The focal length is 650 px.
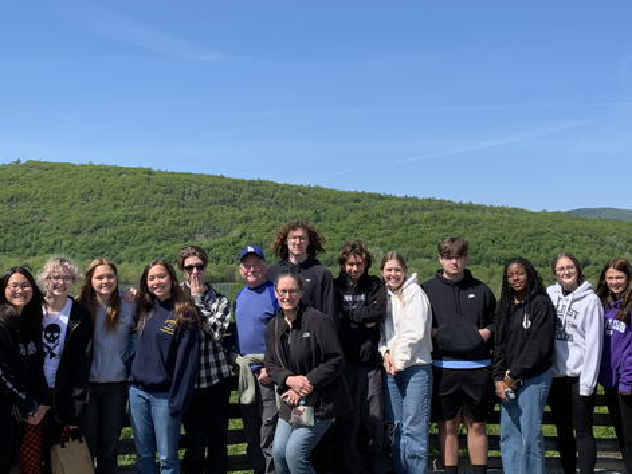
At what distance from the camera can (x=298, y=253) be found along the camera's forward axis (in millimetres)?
5837

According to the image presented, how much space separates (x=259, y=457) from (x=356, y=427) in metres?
0.86

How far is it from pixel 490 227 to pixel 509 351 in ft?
217

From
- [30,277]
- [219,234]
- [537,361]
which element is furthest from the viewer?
[219,234]

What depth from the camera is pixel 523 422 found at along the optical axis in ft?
18.9

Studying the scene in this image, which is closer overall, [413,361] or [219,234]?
[413,361]

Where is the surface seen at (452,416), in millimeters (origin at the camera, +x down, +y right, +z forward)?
(1612, 1212, 5923)

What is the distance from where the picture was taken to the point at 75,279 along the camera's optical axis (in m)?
5.01

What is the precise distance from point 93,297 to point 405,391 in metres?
2.78

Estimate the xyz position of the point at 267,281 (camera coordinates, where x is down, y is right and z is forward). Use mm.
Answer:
(384, -423, 5588)

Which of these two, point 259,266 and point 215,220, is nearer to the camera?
point 259,266

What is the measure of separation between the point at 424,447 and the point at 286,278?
207cm

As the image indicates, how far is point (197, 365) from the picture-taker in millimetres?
5210

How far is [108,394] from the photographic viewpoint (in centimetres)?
513

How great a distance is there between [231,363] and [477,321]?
2.20 meters

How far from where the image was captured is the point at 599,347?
585 cm

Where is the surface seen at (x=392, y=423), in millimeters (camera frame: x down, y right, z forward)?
(1677, 676, 5903)

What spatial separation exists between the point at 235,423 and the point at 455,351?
2473 mm

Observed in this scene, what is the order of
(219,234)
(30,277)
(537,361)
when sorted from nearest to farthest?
(30,277)
(537,361)
(219,234)

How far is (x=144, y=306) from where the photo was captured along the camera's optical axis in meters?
5.18

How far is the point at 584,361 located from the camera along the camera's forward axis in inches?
231

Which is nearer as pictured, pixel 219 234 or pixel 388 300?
pixel 388 300

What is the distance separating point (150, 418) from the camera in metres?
5.14
